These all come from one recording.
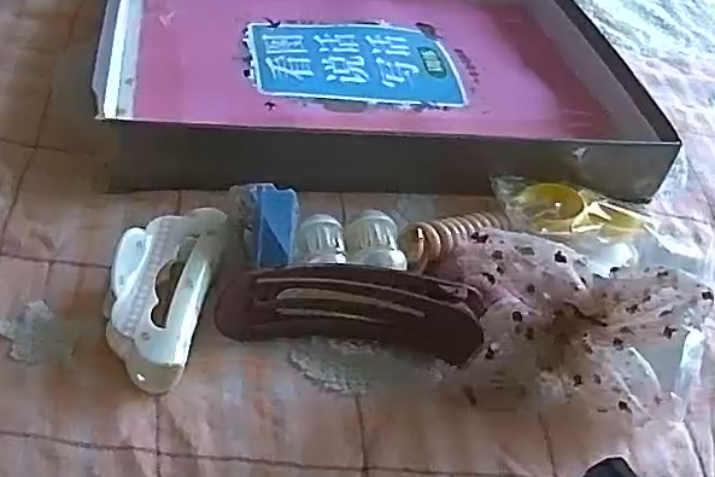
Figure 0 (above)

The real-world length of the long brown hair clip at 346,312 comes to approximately 4.1 inches.
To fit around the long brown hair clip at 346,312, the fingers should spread 1.2 inches.
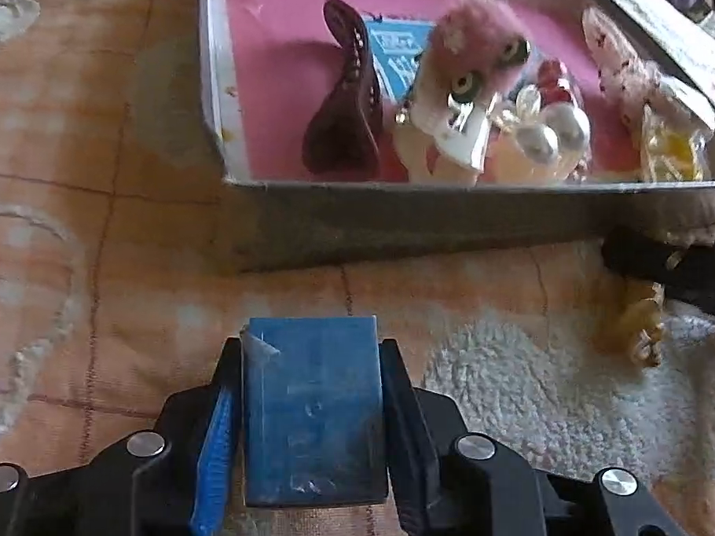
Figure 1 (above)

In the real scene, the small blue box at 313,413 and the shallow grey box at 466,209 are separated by 3.1 inches, point to point.
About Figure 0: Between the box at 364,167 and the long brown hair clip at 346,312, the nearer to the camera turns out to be the long brown hair clip.
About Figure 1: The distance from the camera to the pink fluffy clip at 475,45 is 6.2 inches.
